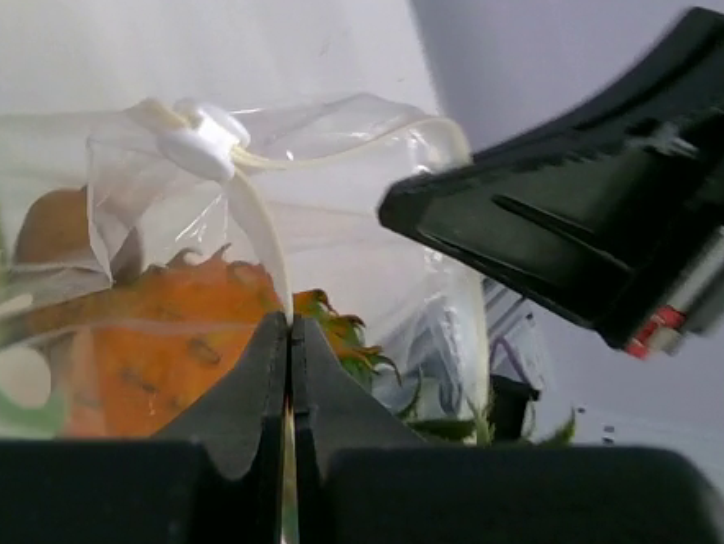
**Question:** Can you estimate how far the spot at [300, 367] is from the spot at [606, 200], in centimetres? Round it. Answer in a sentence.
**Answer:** It's about 14 cm.

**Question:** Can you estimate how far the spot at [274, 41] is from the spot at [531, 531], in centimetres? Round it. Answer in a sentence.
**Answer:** It's about 60 cm.

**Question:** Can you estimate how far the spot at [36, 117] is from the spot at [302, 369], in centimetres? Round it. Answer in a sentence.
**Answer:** It's about 38 cm.

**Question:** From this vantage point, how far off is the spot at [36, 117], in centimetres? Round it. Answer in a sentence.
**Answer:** It's about 41 cm away.

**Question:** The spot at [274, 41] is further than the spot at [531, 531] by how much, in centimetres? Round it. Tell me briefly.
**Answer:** Just about 54 cm.

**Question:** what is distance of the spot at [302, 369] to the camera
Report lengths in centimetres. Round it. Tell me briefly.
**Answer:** About 11 cm.

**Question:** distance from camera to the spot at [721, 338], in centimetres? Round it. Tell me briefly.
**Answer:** Maybe 79 cm.

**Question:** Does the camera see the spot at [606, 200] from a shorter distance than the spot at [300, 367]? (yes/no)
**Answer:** no

